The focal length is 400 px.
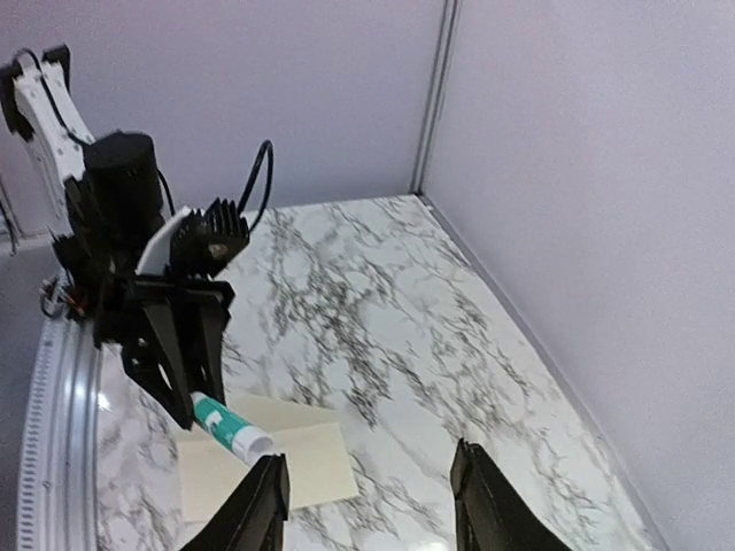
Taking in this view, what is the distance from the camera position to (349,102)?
82.5cm

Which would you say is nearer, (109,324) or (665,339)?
(109,324)

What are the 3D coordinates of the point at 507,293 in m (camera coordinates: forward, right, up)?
(0.737, 0.291, -0.039)

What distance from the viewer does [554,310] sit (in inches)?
24.38

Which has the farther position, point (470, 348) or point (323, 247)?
point (323, 247)

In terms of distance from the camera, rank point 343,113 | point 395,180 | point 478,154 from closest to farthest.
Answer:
point 478,154
point 343,113
point 395,180

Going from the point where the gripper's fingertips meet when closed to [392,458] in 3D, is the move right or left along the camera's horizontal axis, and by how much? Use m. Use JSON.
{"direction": "right", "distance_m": 0.043}

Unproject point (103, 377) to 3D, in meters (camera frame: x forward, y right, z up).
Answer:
(0.503, -0.386, -0.158)

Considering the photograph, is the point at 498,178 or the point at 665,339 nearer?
the point at 665,339

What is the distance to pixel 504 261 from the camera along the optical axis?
2.412ft

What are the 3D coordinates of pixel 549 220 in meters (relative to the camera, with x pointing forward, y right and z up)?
(0.608, 0.321, 0.088)

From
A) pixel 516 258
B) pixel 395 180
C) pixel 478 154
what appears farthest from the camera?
pixel 395 180

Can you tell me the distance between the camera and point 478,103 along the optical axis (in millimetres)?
733

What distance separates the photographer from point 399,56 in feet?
2.570

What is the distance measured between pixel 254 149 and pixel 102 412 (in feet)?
2.000

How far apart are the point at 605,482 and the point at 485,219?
544 mm

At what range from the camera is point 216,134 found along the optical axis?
2.521ft

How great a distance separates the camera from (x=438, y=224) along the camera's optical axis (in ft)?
2.930

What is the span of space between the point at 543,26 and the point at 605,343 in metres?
0.517

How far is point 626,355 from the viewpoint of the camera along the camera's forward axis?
0.477 metres

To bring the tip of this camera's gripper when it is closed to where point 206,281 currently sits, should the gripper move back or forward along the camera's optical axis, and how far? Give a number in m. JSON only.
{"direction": "forward", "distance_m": 0.176}

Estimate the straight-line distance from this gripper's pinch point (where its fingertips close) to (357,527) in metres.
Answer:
0.396

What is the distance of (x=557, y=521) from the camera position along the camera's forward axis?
1.346 ft

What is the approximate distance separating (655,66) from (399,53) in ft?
1.827

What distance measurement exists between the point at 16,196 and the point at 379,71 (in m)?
0.874

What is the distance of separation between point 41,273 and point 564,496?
100.9 cm

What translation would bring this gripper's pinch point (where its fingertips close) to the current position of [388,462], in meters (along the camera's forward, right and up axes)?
(0.378, 0.038, -0.192)
